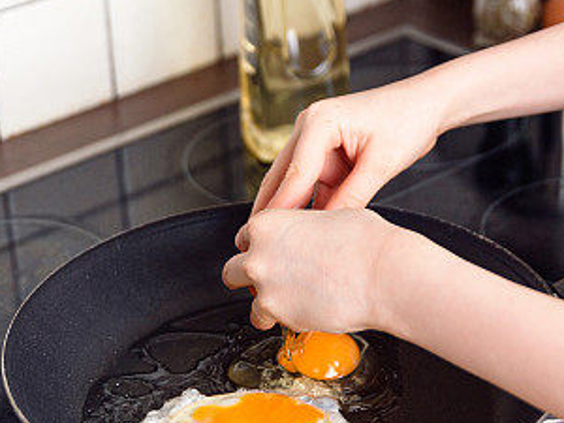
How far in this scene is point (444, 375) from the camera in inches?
39.0

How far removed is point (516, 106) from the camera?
3.41 feet

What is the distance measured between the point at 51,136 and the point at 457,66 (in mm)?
468

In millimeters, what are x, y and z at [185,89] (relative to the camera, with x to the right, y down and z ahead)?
(-95, -120, 1419)

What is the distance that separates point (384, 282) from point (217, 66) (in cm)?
71

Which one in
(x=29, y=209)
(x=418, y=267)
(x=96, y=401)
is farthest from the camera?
(x=29, y=209)

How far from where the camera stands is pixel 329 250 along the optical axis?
820 mm

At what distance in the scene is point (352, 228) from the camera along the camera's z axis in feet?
2.69

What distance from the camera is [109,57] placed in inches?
54.0

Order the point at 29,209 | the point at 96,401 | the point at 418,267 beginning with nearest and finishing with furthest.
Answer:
the point at 418,267
the point at 96,401
the point at 29,209

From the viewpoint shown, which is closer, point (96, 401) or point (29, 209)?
point (96, 401)

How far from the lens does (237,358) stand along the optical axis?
3.33 ft

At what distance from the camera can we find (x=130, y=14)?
1.37m

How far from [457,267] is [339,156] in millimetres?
238

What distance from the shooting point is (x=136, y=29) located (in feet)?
4.53

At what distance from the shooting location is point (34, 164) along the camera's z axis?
1.29m

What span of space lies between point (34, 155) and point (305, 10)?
0.28 meters

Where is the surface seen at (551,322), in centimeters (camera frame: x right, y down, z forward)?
(14, 6, 74)

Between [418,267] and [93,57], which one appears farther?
[93,57]

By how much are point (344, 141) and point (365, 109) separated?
0.03m

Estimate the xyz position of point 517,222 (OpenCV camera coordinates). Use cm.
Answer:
(19, 1, 119)

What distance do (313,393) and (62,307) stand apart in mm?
196
